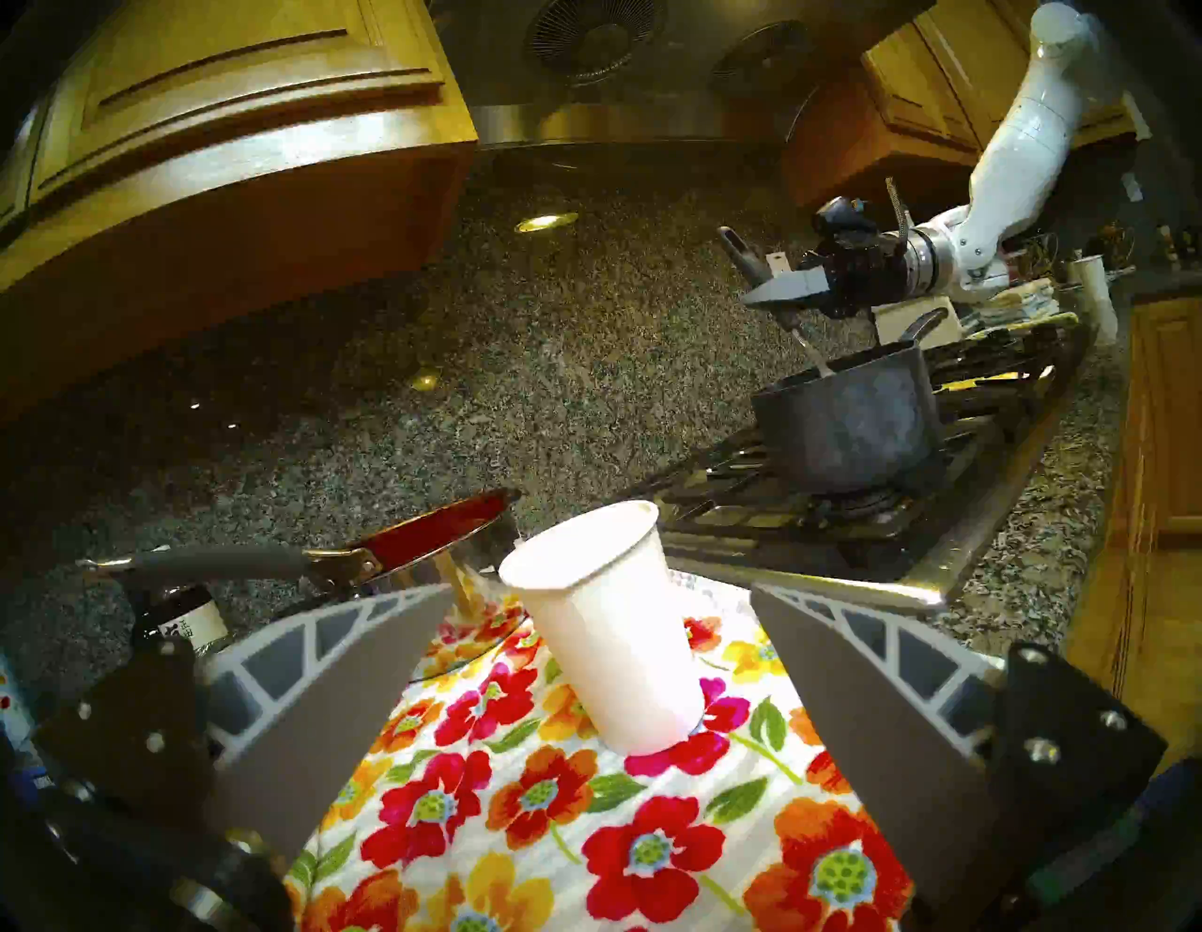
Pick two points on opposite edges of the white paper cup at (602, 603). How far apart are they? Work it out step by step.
Physical size ≈ 12.8 cm
Edge pixels: (569, 519), (660, 750)
Apparent size = √((660 − 569)² + (750 − 519)²) = 248 px
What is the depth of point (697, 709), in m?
0.222
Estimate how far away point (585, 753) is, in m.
0.228
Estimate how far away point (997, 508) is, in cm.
28.5
